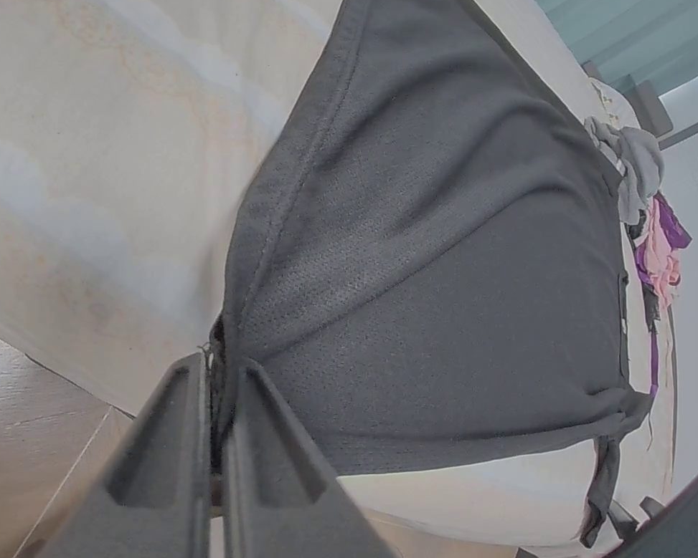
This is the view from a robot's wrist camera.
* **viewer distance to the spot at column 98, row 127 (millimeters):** 84
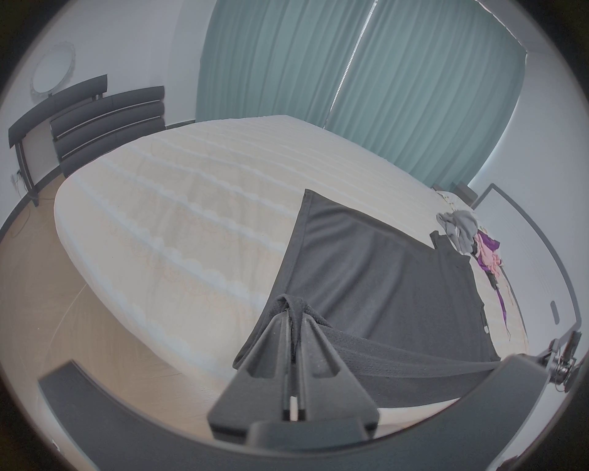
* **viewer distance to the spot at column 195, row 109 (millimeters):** 1546
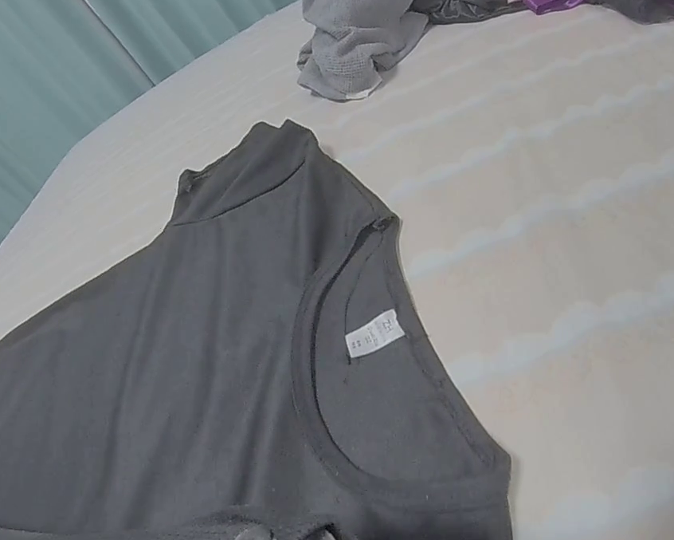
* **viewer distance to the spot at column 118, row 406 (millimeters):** 266
